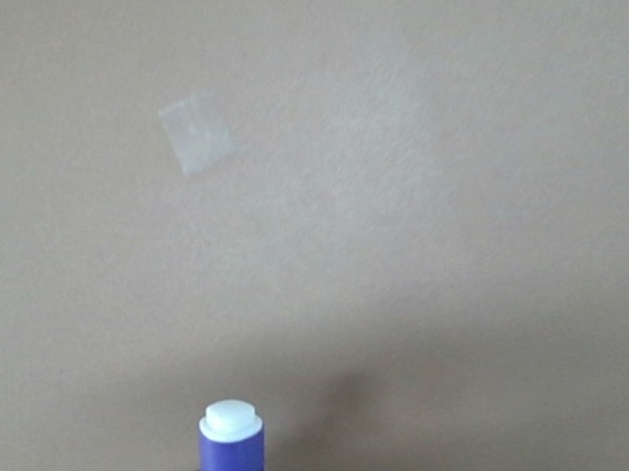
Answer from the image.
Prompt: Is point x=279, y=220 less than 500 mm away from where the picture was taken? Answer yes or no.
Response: Yes

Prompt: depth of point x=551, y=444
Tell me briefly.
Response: The depth of point x=551, y=444 is 244 mm.

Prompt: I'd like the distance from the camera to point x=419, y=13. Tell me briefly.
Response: The range from the camera to point x=419, y=13 is 252 mm.

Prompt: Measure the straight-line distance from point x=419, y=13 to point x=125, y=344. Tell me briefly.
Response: Straight-line distance, point x=419, y=13 to point x=125, y=344: 179 mm.

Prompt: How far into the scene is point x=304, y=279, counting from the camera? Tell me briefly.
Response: From where the picture was taken, point x=304, y=279 is about 249 mm away.

